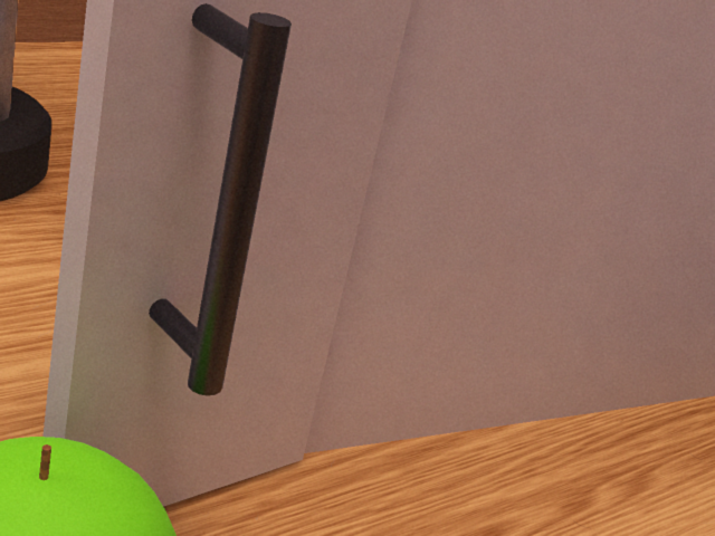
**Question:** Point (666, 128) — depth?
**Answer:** 45.9 cm

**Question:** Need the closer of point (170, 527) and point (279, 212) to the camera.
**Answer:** Point (170, 527)

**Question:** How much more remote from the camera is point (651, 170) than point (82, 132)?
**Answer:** 14.6 cm

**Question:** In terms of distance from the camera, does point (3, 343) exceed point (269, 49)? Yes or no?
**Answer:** Yes

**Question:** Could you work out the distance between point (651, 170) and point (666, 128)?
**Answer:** 1.9 cm

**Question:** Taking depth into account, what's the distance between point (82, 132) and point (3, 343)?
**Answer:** 19.3 cm

